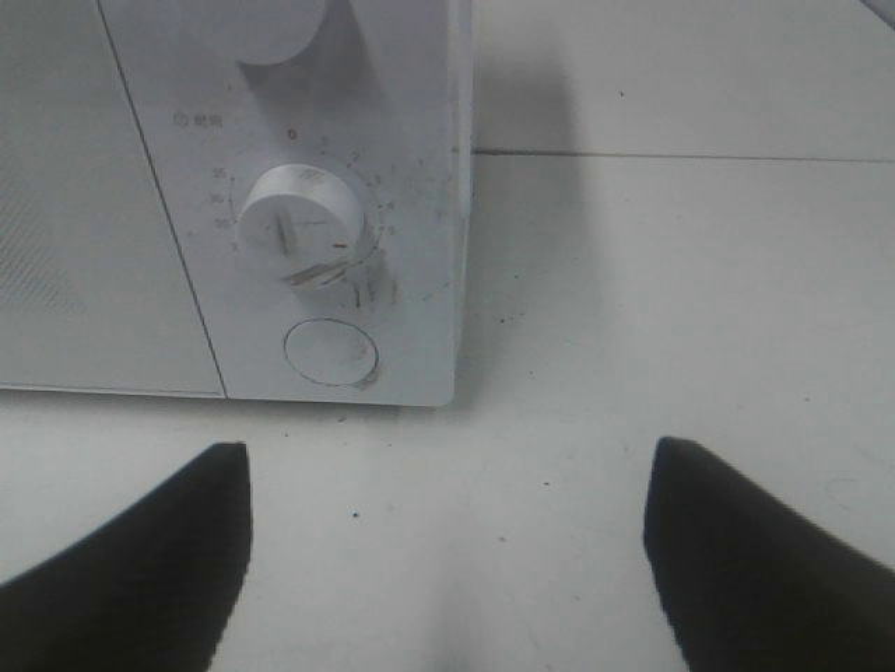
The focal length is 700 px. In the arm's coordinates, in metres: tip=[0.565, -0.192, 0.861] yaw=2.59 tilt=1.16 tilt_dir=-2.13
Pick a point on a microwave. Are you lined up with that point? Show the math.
Microwave: at (234, 178)
Going straight down, the gripper lands: below the image
Offset right in the image ≈ -0.064 m
Offset up in the image ≈ 0.121 m
Image right, in the arm's axes = (cos(yaw), sin(yaw)) = (cos(2.59), sin(2.59)) = (-0.852, 0.524)
Image up, in the arm's axes = (-sin(yaw), cos(yaw)) = (-0.524, -0.852)
Move = offset right · image right + offset up · image up = -0.064 · (-0.852, 0.524) + 0.121 · (-0.524, -0.852) = (-0.009, -0.137) m
Goal = tip + move = (0.565, -0.192) + (-0.009, -0.137) = (0.556, -0.329) m
Length of the move = √((-0.009)² + (-0.137)²) = 0.137 m
Lined up (within 0.02 m)? 0.137 ≥ 0.02, so no
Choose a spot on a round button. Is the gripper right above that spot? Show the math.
Round button: at (327, 350)
Going straight down, the gripper lands: below the image
Offset right in the image ≈ -0.040 m
Offset up in the image ≈ 0.115 m
Image right, in the arm's axes = (cos(yaw), sin(yaw)) = (cos(2.59), sin(2.59)) = (-0.852, 0.524)
Image up, in the arm's axes = (-sin(yaw), cos(yaw)) = (-0.524, -0.852)
Move = offset right · image right + offset up · image up = -0.040 · (-0.852, 0.524) + 0.115 · (-0.524, -0.852) = (-0.026, -0.119) m
Goal = tip + move = (0.565, -0.192) + (-0.026, -0.119) = (0.539, -0.311) m
Length of the move = √((-0.026)² + (-0.119)²) = 0.122 m
Lined up (within 0.02 m)? 0.122 ≥ 0.02, so no
